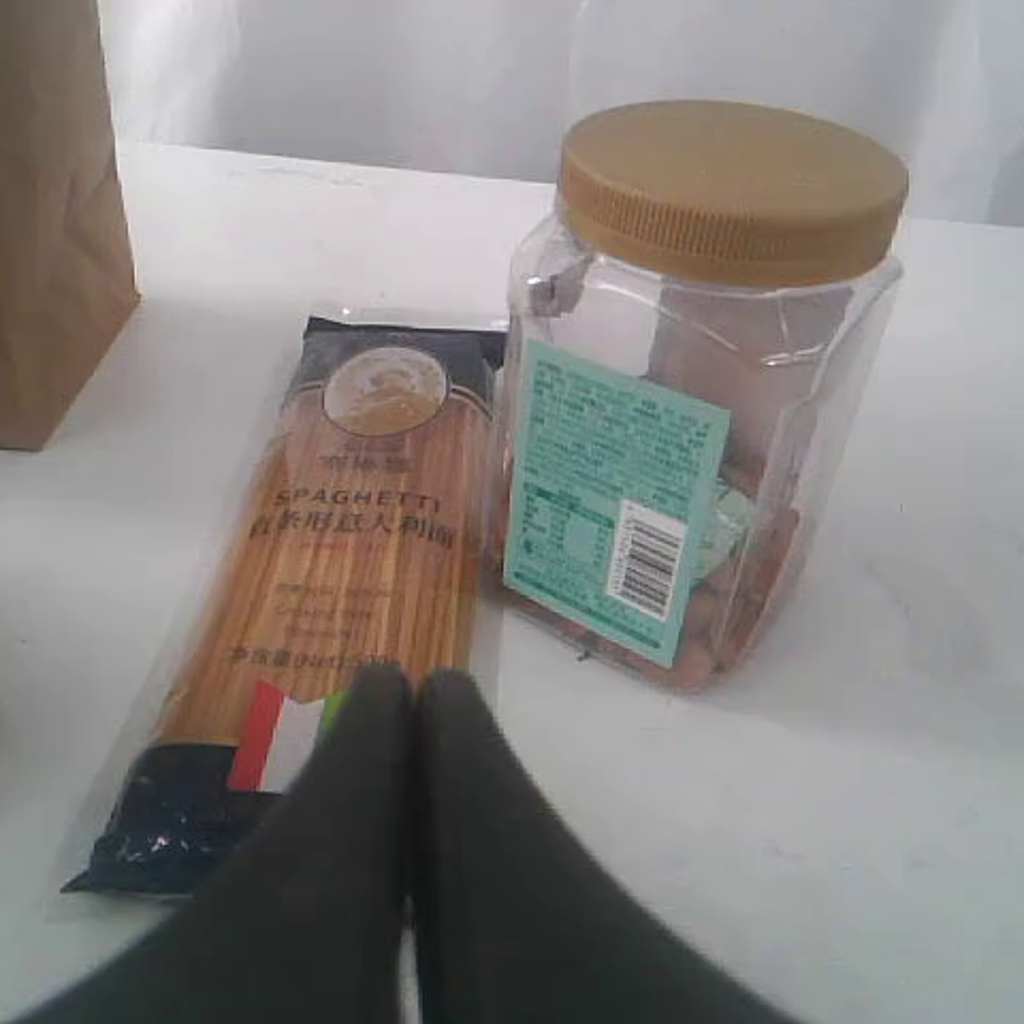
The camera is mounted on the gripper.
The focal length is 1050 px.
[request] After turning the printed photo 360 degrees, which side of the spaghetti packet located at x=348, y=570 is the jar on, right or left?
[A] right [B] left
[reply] [A] right
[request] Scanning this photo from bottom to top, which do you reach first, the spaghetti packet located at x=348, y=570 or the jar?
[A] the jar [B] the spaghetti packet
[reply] [B] the spaghetti packet
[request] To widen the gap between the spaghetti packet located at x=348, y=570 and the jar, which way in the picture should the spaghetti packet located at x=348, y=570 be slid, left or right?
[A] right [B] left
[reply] [B] left
